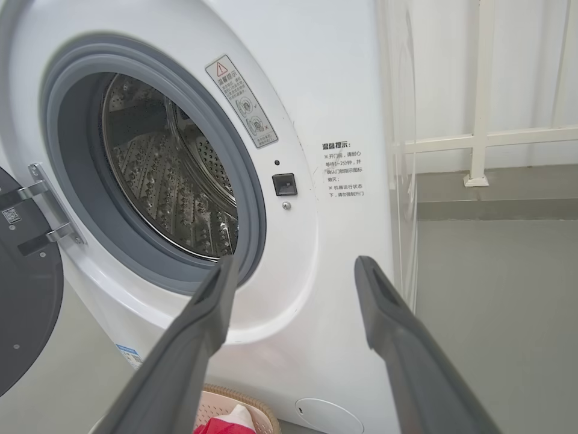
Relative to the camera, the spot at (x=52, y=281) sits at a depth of 17.5 inches.
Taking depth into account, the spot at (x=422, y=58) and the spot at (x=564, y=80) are 14.3 inches apart.
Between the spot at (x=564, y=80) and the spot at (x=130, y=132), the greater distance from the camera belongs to the spot at (x=564, y=80).
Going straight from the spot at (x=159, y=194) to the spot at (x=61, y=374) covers 20.9 inches.
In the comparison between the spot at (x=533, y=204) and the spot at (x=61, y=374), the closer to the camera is the spot at (x=61, y=374).
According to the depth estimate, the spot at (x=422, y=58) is 32.6 inches from the camera.
